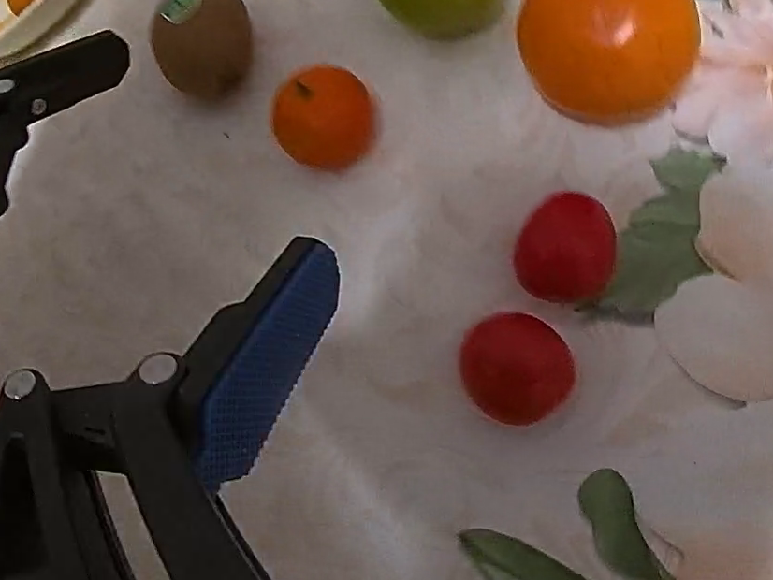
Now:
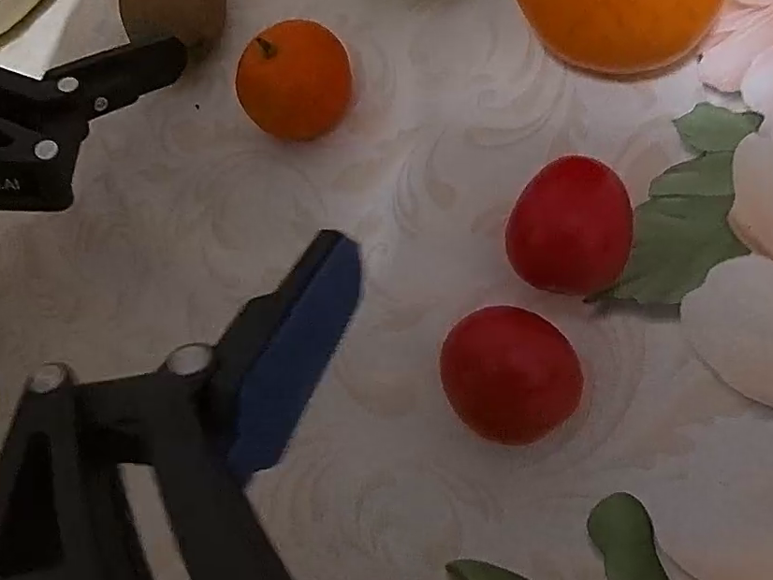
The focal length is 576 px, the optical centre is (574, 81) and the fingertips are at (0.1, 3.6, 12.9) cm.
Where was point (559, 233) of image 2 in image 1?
[557, 254]
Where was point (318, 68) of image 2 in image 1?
[347, 109]
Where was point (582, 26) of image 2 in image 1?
[576, 81]
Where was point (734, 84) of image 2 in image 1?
[702, 131]
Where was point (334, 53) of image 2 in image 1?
[361, 96]
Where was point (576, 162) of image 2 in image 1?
[571, 195]
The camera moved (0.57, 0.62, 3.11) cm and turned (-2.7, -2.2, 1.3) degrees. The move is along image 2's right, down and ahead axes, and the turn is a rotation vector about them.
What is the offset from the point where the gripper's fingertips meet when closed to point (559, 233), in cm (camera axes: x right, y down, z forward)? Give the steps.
Match in image 1: (557, 254)
Lens distortion: small
With the camera's turn undone = (557, 254) rotated by (2.7, 2.2, -1.3) degrees = (583, 225)
Parallax in x = 583 - 559 = 24 px
Pixels from centre = 583 - 574 = 9 px
Depth = (focal length * move right - pixels from centre * move ahead) / parallax = (576 * 0.57 - 9 * 3.11) / 24 = (328.32 - 27.99) / 24 = 300.33 / 24 = 12.5 cm
Right of the camera = (x - centre x) * depth / focal length = (559 - 574) * 12.5 / 576 = -0.3 cm
Down from the camera = (y - centre y) * depth / focal length = (233 - 81) * 12.5 / 576 = 3.3 cm
Offset = (right, down, depth) - fingertips = (-0.3, 3.3, 12.5) - (0.1, 3.6, 12.9) = (-0.4, -0.3, -0.4) cm
Would closing now pinch that exact spot? yes
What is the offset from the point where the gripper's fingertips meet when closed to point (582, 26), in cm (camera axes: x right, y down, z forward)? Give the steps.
Match in image 1: (576, 81)
Lens distortion: small
With the camera's turn undone = (576, 81) rotated by (2.7, 2.2, -1.3) degrees = (598, 54)
Parallax in y = 54 - 26 = 28 px
Pixels from centre = 54 - 81 = -27 px
Depth = (focal length * move down - pixels from centre * move ahead) / parallax = (576 * 0.62 - (-27) * 3.11) / 28 = (357.12 - (-83.97)) / 28 = 441.09 / 28 = 15.8 cm
Right of the camera = (x - centre x) * depth / focal length = (582 - 574) * 15.8 / 576 = 0.2 cm
Down from the camera = (y - centre y) * depth / focal length = (26 - 81) * 15.8 / 576 = -1.5 cm
Offset = (right, down, depth) - fingertips = (0.2, -1.5, 15.8) - (0.1, 3.6, 12.9) = (0.1, -5.1, 2.9) cm
Would closing now pinch that exact spot? no
